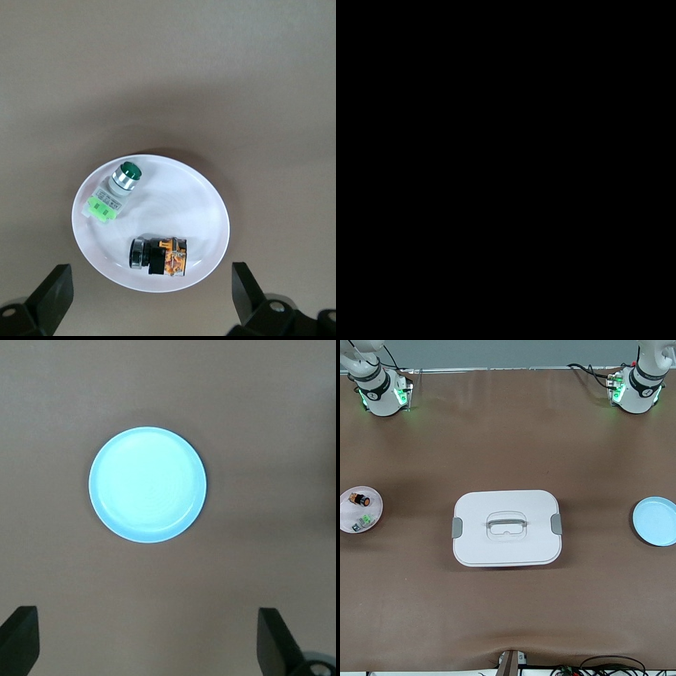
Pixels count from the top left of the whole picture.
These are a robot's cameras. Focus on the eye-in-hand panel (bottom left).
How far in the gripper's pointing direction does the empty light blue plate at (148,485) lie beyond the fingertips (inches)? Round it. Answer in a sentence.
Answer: Along the gripper's pointing direction, the empty light blue plate at (148,485) lies ahead of the fingertips by 18 in.
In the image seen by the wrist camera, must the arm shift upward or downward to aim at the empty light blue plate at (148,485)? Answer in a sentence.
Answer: For the jaws to point directly at the empty light blue plate at (148,485), the camera frame direction is up.
